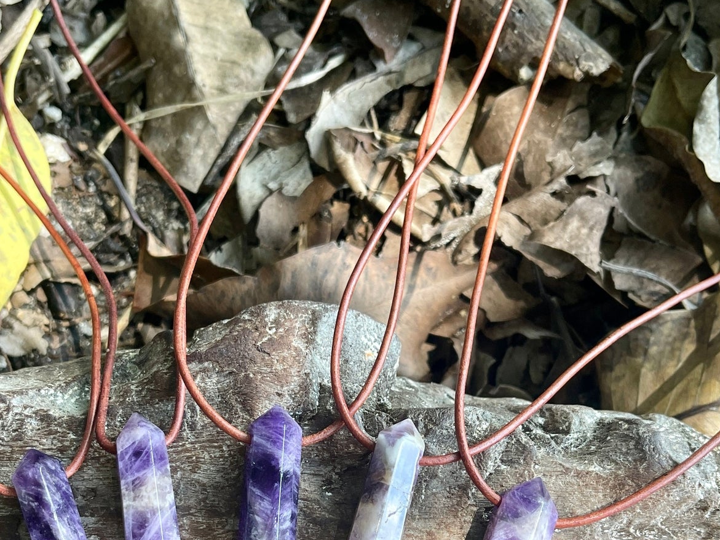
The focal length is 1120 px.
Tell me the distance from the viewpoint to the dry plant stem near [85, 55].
It's about 263mm away.
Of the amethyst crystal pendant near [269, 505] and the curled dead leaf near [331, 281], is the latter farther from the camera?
Yes.
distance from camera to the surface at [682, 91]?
The surface at [682, 91] sits about 252mm away.
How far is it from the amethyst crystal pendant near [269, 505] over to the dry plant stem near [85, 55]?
Looks like 126mm.
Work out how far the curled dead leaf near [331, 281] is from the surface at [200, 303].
Roughly 29mm.
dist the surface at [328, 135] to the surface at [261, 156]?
approx 16mm
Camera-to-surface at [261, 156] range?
The depth is 263mm.
